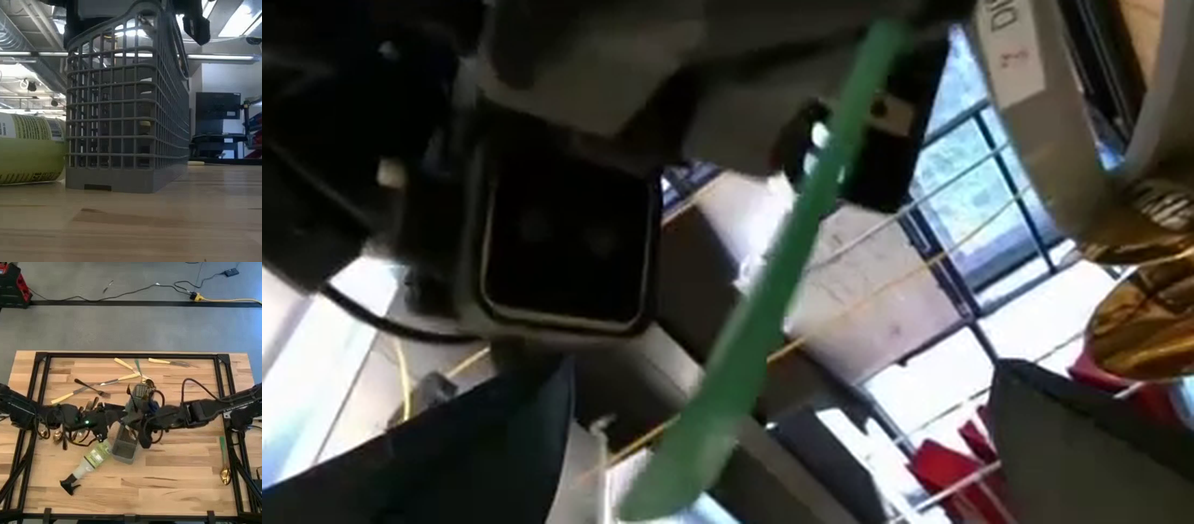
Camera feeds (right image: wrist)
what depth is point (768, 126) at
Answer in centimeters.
14.8 cm
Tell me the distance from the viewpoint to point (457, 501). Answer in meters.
0.067 m
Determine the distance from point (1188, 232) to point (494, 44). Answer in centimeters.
20.9 cm
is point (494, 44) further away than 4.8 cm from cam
Yes
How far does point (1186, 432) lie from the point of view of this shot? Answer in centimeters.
7.3 cm
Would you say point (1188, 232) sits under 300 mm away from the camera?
Yes
